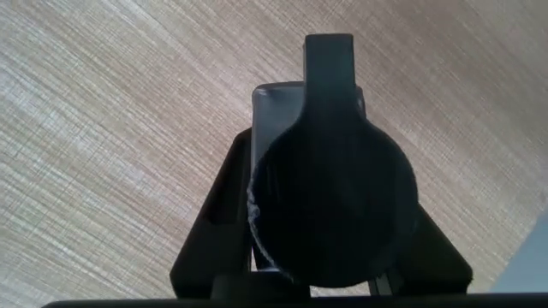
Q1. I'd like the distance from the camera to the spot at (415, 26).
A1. Approximately 20 centimetres.

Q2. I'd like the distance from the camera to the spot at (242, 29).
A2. Approximately 18 centimetres.

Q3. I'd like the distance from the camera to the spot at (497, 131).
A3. Approximately 22 centimetres.

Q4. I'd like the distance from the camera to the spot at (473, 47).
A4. Approximately 21 centimetres.

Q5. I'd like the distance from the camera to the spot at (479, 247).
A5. Approximately 22 centimetres.

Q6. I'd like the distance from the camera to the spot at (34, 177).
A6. Approximately 16 centimetres.

